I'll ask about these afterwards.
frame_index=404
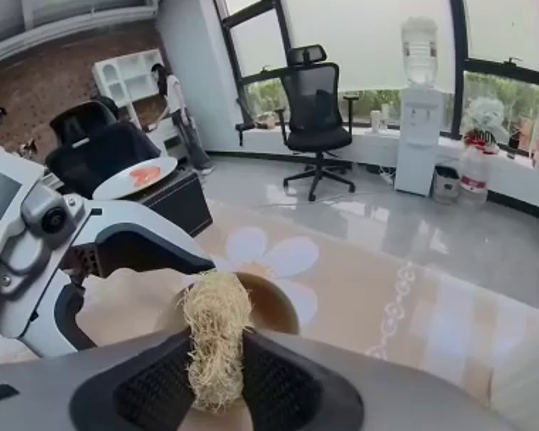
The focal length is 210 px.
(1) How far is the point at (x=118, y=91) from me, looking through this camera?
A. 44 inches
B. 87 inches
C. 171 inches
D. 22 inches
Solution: B
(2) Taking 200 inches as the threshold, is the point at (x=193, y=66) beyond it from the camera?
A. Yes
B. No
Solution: B
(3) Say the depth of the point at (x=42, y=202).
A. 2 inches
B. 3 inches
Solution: B
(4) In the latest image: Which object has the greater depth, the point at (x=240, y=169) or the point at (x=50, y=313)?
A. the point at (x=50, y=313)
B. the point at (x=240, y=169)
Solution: B
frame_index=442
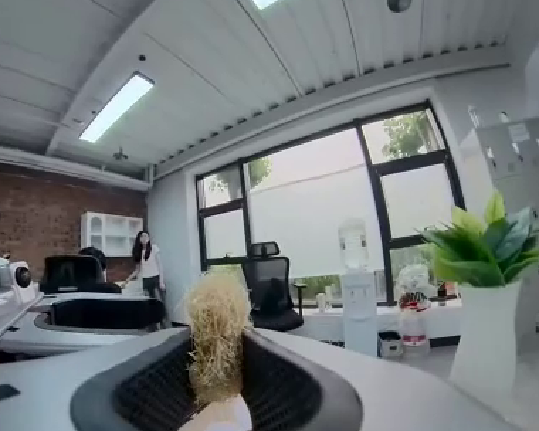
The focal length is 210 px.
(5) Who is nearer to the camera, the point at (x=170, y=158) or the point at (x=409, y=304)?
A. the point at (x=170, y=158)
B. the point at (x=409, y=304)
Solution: B
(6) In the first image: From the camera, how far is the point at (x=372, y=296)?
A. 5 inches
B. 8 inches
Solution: B
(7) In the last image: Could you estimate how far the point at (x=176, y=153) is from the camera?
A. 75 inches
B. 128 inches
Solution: B
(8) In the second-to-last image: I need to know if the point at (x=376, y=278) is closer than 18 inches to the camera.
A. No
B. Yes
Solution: B
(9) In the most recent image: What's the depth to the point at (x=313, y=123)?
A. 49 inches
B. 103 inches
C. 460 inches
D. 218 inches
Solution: B
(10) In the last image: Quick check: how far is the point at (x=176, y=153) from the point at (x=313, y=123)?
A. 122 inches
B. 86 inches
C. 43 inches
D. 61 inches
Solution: B
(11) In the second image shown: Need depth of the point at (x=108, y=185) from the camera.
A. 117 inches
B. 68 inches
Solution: A
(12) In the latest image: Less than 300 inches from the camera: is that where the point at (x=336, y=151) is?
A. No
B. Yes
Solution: B
